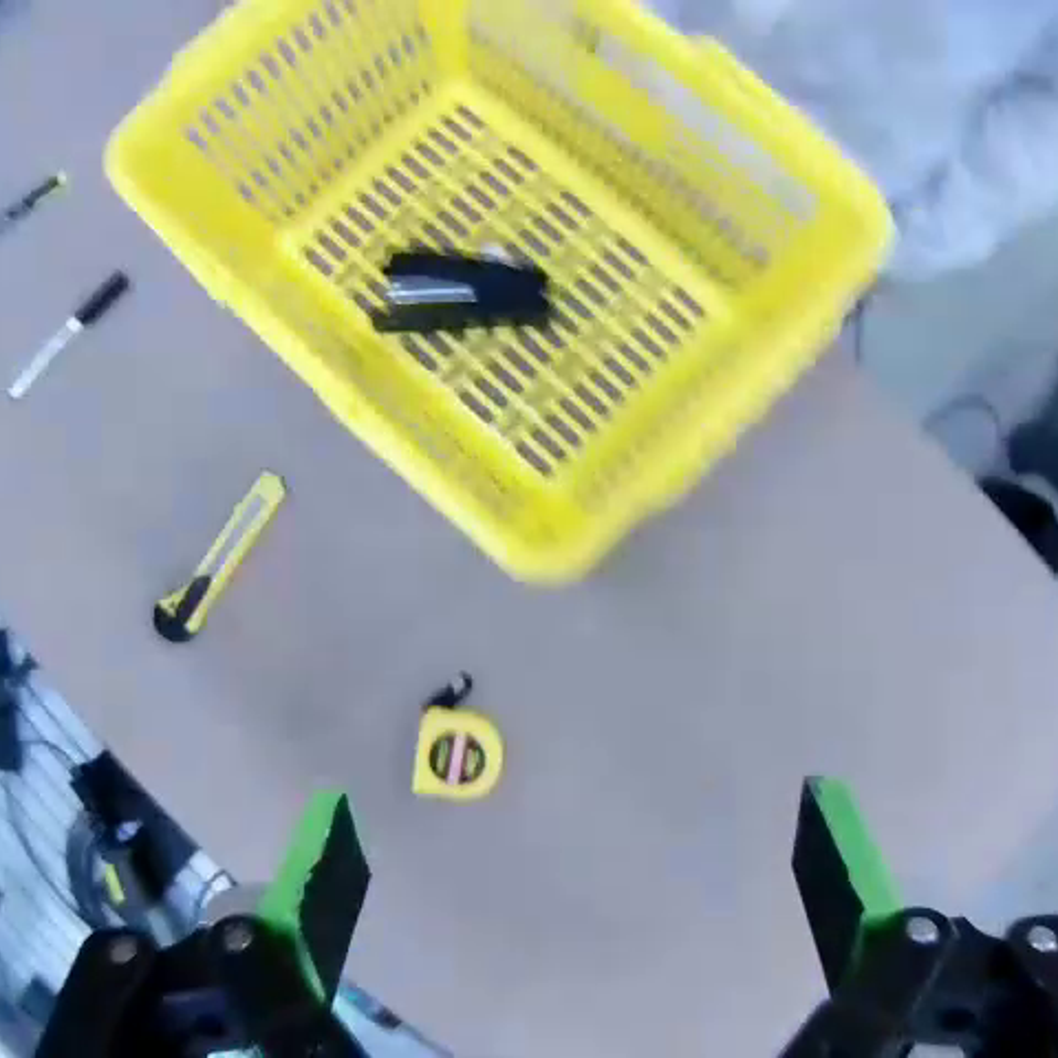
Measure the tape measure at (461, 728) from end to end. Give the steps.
Real size ≈ 9.1 cm
Edge pixels: (453, 798), (468, 675)
Apparent size = sqrt((468 - 453)^2 + (798 - 675)^2) = 124 px
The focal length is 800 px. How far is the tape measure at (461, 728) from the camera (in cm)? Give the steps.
Depth = focal length * real size / apparent size = 800 * 9.1 / 124 = 58.7 cm
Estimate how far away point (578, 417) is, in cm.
54.2
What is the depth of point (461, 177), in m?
0.54
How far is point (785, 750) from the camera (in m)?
0.54
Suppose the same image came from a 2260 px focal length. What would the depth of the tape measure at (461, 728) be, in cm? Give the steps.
Depth = focal length * real size / apparent size = 2260 * 9.1 / 124 = 165.9 cm
